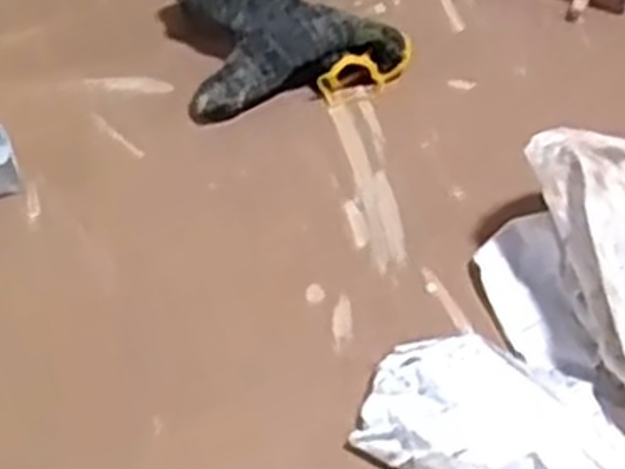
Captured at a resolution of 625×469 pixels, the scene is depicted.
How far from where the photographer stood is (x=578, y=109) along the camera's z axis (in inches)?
26.36

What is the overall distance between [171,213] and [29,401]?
12.9cm

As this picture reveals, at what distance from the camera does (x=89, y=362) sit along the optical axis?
538 millimetres

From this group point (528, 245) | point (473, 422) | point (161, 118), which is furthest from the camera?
point (161, 118)

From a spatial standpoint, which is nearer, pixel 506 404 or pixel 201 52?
pixel 506 404

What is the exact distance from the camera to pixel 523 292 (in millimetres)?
561

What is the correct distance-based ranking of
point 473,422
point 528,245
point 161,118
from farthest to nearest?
point 161,118
point 528,245
point 473,422

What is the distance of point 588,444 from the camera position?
49.1 centimetres

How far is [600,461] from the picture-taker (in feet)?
1.58

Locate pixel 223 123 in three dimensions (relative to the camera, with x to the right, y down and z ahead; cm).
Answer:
(-5.2, -6.4, 63.6)

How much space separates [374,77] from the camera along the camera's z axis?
65.3cm

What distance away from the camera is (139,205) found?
23.37 inches

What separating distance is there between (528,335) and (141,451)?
196mm

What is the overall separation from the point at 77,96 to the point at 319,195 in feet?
0.52

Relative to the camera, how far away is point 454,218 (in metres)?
0.60

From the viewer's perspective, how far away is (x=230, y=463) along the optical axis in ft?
1.66

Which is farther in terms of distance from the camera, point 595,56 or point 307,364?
point 595,56

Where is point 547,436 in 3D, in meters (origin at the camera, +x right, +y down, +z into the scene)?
(0.100, 0.087, 0.484)

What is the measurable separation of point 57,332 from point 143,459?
0.08 meters

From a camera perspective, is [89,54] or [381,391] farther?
[89,54]

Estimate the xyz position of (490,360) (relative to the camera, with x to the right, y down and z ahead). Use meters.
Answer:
(0.083, 0.060, 0.525)

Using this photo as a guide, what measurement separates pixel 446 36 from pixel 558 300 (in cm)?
20.7

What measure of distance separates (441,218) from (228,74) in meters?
0.15
